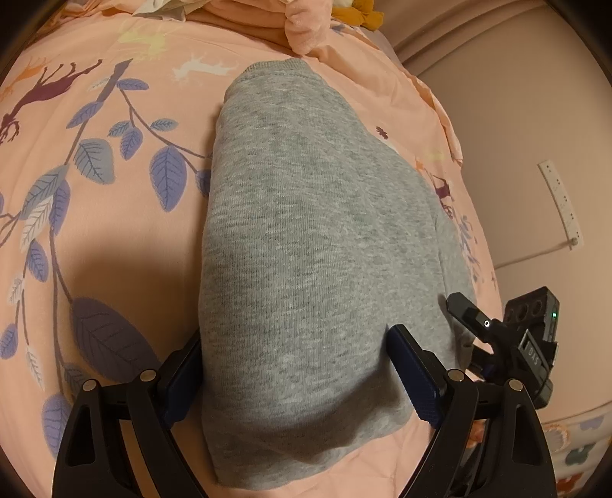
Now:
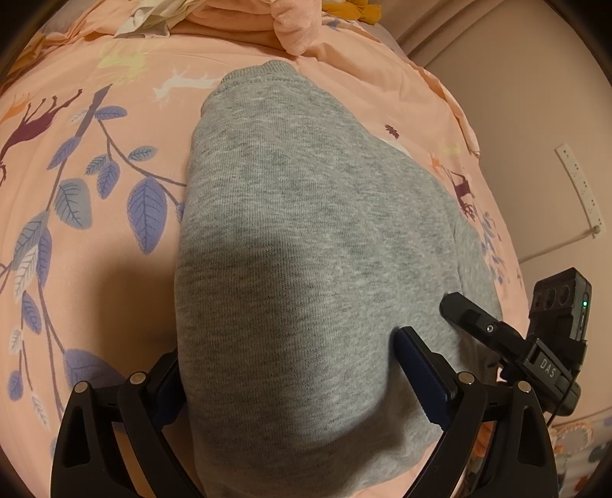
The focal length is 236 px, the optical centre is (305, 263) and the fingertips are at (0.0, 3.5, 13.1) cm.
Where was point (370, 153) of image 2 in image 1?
[367, 146]
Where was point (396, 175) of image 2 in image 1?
[387, 167]
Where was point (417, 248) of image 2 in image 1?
[403, 226]
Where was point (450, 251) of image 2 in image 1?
[431, 237]
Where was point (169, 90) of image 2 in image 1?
[187, 72]
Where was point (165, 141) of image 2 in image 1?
[185, 117]
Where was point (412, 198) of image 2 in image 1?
[400, 187]
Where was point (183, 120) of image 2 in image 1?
[201, 101]
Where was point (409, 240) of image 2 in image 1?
[397, 219]
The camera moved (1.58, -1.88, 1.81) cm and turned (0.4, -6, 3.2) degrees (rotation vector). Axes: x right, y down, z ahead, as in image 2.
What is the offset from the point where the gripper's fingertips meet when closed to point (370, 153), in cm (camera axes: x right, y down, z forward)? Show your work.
Match in image 1: (367, 146)
Lens distortion: too large to triangulate
Estimated depth ≈ 12.1 cm
Right of the camera ≈ 3.7 cm
Down from the camera ≈ -6.3 cm
Offset = (right, down, depth) − fingertips = (3.7, -6.3, 12.1) − (0.0, 3.5, 13.1) = (3.7, -9.8, -1.0) cm
Is that point where the fingertips would close? no
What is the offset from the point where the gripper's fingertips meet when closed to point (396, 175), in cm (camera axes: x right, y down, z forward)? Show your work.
Match in image 1: (387, 167)
Lens distortion: too large to triangulate
Estimated depth ≈ 13.2 cm
Right of the camera ≈ 5.6 cm
Down from the camera ≈ -5.5 cm
Offset = (right, down, depth) − fingertips = (5.6, -5.5, 13.2) − (0.0, 3.5, 13.1) = (5.6, -9.0, 0.1) cm
Is that point where the fingertips would close? no
